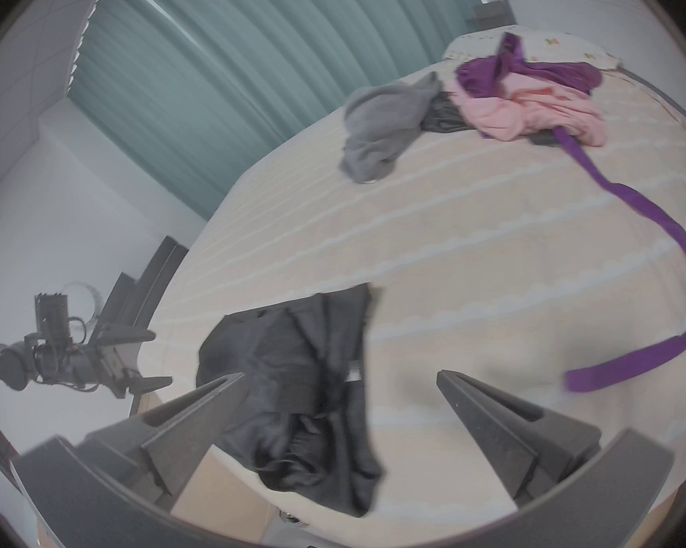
Do you think point column 237, row 432 or point column 313, row 118 is closer to the camera?

Looks like point column 237, row 432.

how far apart point column 500, row 248 and point column 238, row 118

Looks like 1.896 m.

How far away does point column 374, row 451 sit from the point where this was shot?

Approximately 0.133 m.

Give the depth of point column 376, row 438 relative to the camera.

It's roughly 0.140 m from the lens.

Camera distance of point column 500, row 248?

Close to 0.167 m.

How far is point column 313, row 118 away from point column 376, row 438?

approx 1.724 m

